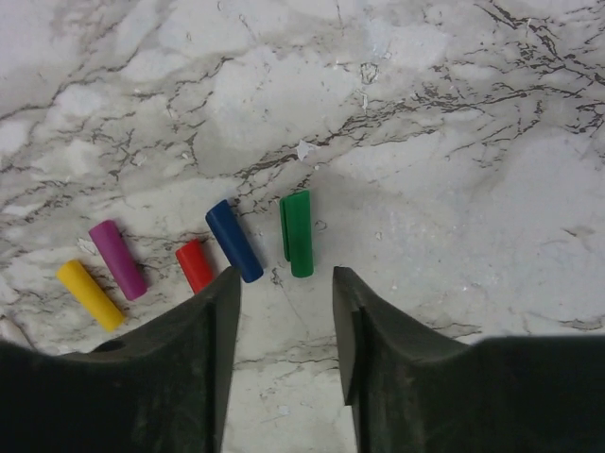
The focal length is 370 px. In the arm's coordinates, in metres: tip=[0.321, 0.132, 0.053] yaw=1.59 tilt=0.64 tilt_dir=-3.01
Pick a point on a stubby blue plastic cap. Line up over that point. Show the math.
Stubby blue plastic cap: pixel (221, 221)
Spot straight below the gripper: (293, 252)
Error right in the picture ~ -0.033 m
Error up in the picture ~ 0.015 m
Picture right, in the arm's axes = (cos(yaw), sin(yaw)) = (cos(1.59), sin(1.59)) = (-0.019, 1.000)
Picture up, in the arm's axes = (-sin(yaw), cos(yaw)) = (-1.000, -0.019)
Move = error right * picture right + error up * picture up = -0.033 * (-0.019, 1.000) + 0.015 * (-1.000, -0.019) = (-0.014, -0.033) m
New position = tip + move = (0.321, 0.132) + (-0.014, -0.033) = (0.307, 0.099) m
Length of the move = sqrt((-0.014)**2 + (-0.033)**2) = 0.036 m
Lined up before moving (within 0.02 m)? 0.036 >= 0.02, so no
